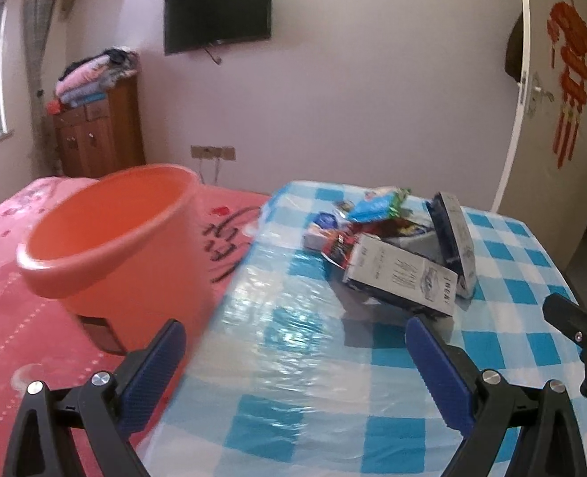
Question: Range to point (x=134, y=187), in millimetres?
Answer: 330 mm.

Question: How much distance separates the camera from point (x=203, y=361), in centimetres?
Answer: 24.5 cm.

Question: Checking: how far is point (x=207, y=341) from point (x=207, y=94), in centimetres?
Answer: 168.4 cm.

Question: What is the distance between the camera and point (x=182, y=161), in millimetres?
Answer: 1838 mm.

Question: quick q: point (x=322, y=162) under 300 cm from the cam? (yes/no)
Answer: Yes.

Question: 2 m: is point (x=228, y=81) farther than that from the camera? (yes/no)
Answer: No.

